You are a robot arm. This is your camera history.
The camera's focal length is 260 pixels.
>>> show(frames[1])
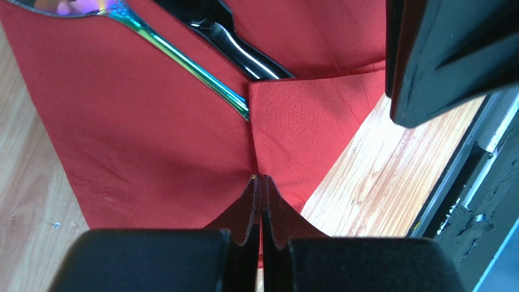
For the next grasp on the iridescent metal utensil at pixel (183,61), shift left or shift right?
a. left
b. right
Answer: a
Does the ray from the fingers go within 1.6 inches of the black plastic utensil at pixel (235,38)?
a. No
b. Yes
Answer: a
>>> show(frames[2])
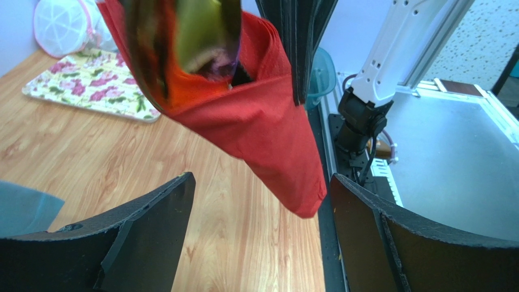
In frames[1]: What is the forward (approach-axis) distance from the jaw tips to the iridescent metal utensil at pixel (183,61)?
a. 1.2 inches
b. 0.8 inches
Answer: a
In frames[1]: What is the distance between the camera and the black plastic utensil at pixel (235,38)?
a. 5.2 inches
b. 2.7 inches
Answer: a
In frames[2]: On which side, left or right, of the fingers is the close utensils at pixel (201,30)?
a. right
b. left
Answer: b
